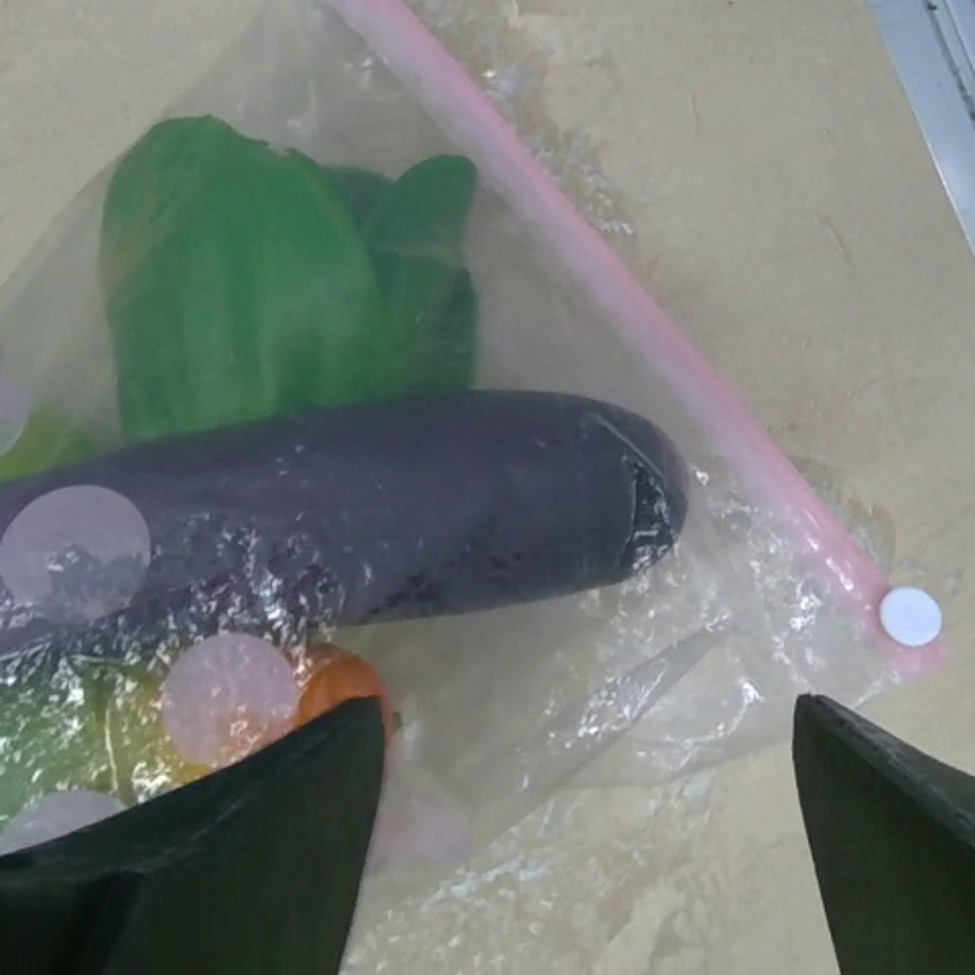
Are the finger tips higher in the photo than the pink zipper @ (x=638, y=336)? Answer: No.
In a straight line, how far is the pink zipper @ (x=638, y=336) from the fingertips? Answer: My estimate: 17.0 centimeters.
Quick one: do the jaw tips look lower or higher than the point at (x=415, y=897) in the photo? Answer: In the photo, the jaw tips appear higher than the point at (x=415, y=897).
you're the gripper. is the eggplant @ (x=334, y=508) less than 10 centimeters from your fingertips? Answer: Yes.
